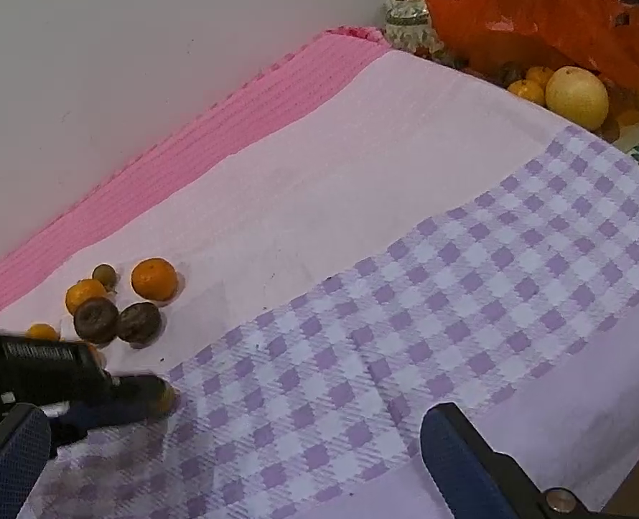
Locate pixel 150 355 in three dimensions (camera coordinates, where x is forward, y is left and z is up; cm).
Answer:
(31.4, 12.7, -7.4)

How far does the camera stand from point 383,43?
51.8cm

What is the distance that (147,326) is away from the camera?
1.045 feet

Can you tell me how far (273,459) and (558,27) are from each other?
441 millimetres

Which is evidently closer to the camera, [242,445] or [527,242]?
[242,445]

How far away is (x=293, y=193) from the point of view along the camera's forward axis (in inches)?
15.16

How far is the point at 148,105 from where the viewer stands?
558 millimetres

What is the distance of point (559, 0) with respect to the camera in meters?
0.32

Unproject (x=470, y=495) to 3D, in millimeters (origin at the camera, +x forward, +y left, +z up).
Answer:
(83, -35, -50)

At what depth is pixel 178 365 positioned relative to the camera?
29.7cm

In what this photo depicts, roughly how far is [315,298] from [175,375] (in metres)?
0.11

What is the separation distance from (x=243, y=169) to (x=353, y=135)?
12.1cm

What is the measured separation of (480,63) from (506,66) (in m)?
0.04

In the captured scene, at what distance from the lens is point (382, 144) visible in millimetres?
381

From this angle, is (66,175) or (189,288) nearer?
(189,288)

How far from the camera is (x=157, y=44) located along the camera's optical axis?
516 millimetres

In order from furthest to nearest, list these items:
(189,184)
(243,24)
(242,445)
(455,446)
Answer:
(243,24) > (189,184) > (242,445) > (455,446)

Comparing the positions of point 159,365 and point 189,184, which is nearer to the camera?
point 159,365

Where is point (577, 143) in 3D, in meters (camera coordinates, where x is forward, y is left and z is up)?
(0.288, -0.200, 0.087)

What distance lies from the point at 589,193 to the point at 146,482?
347mm

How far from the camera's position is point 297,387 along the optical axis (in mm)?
251

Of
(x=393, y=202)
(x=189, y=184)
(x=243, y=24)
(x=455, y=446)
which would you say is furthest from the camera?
(x=243, y=24)

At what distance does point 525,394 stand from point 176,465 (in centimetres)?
20.3
